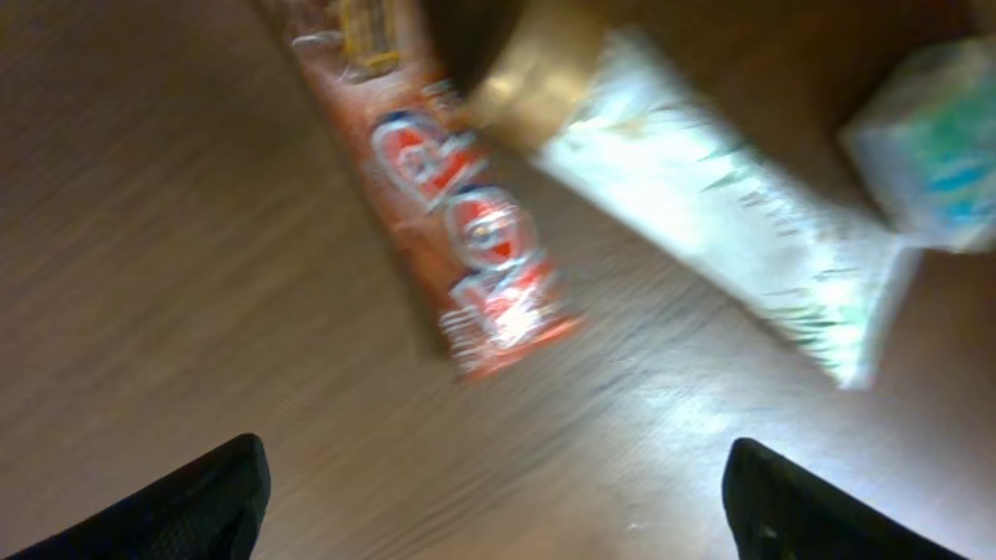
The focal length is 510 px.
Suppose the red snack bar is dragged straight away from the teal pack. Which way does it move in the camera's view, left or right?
left
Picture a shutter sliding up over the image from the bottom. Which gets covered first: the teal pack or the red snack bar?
the red snack bar
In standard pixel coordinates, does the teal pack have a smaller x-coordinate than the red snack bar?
no
